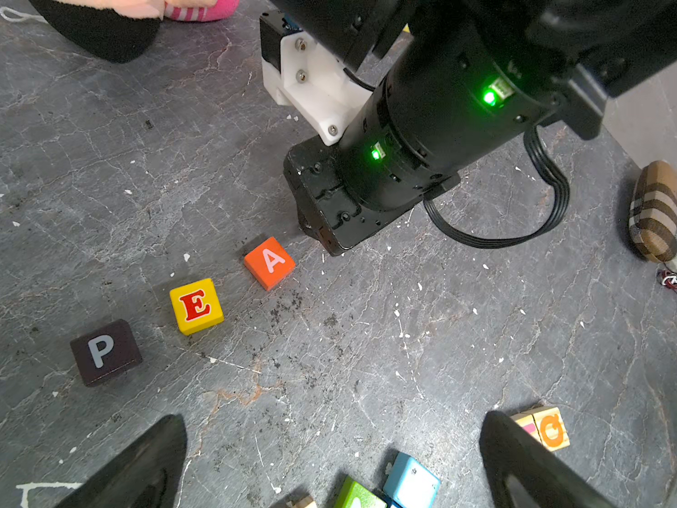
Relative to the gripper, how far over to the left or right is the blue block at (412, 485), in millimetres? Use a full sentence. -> For the fingers to line up with the blue block at (412, 485), the hand should shift 55 mm right.
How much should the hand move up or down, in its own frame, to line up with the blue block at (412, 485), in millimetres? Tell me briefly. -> Move the gripper 141 mm down.
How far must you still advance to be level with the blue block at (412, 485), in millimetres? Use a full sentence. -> Ignoring sideways offset, the blue block at (412, 485) is ahead of the fingertips along the approach axis by 63 mm.
